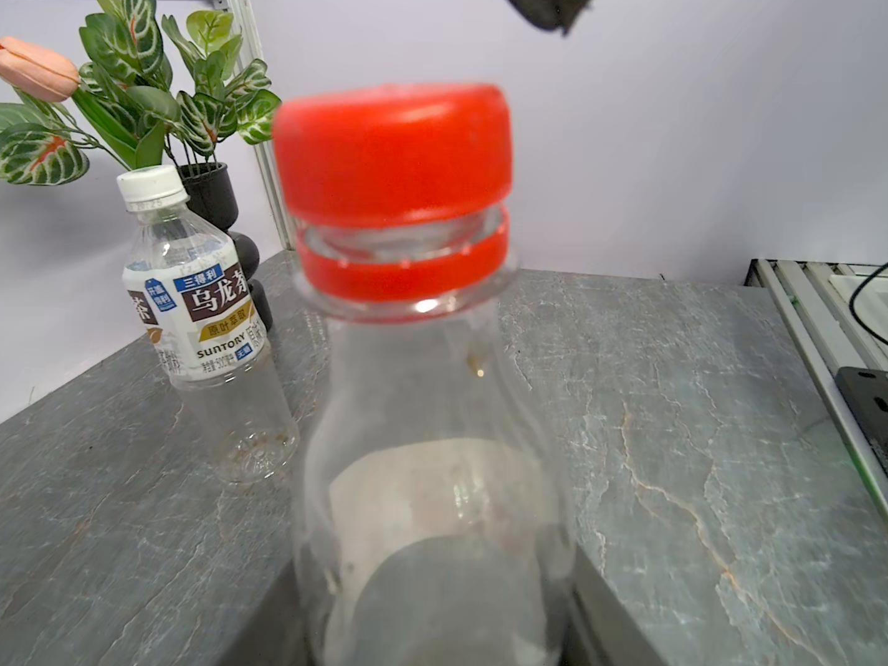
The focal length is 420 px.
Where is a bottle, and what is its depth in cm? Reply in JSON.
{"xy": [184, 278], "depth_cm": 23.5}
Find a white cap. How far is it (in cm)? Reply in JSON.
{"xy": [151, 187], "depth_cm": 22.7}
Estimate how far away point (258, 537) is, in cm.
28.1
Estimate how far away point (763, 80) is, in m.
0.450
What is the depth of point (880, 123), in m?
0.435
